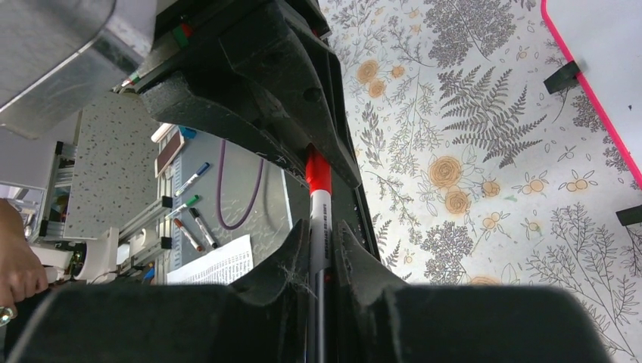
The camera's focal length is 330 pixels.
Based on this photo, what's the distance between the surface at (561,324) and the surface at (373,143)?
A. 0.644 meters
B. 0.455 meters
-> B
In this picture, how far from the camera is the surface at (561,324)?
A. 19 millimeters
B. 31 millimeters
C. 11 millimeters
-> B
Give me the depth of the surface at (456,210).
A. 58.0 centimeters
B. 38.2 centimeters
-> B
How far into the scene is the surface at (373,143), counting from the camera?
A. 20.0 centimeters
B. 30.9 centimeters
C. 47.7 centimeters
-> C
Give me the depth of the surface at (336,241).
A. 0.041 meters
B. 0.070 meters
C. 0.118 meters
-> C
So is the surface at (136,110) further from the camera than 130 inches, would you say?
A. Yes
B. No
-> B
